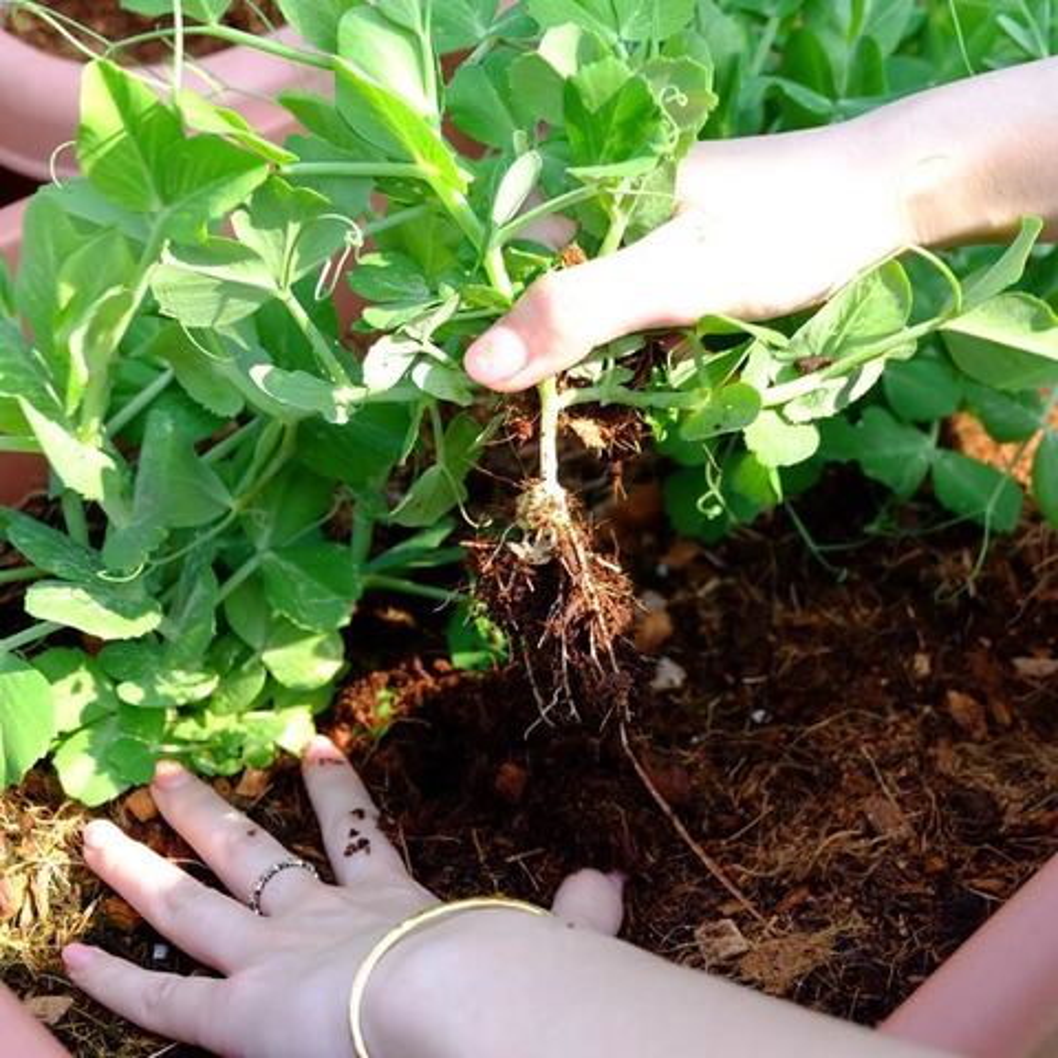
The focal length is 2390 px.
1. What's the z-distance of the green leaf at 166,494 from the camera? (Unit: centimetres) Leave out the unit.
69.2
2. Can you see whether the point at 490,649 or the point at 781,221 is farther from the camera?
point at 490,649
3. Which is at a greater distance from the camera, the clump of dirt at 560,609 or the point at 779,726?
point at 779,726
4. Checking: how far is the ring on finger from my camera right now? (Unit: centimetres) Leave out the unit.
72.1
